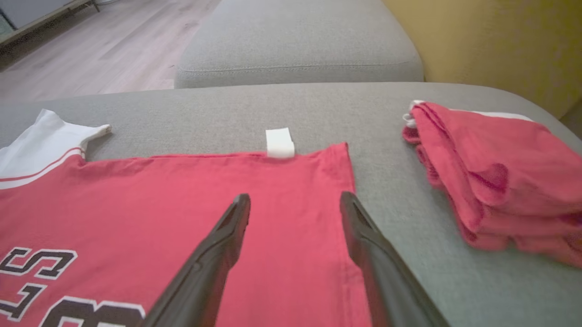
1. So how far away from us is pixel 50,199 in this picture, in m? Tell me briefly.
Its depth is about 0.203 m.
2. depth check: pixel 69,126 vs pixel 499,61, which is farther
Tell me briefly.
That would be pixel 499,61.
3. Please give distance of pixel 499,61 from pixel 46,55. (in m) Tell me briefly.
Just about 2.561 m.
4. How far is pixel 126,233 to pixel 69,126, in m? Tell me briefly.
Roughly 0.218 m in a straight line.
5. How much distance separates the camera from pixel 46,55, in m? Tell me briefly.
Pixel 46,55 sits about 1.528 m away.
6. How much distance separates the camera from pixel 237,161, in m? Tell me briefly.
It's roughly 0.214 m from the lens.
7. i need the depth for pixel 479,174
(in m) Tell me briefly.
The camera is 0.145 m from pixel 479,174.
8. Less than 0.11 m between the lens and pixel 126,233? Return a boolean.
False
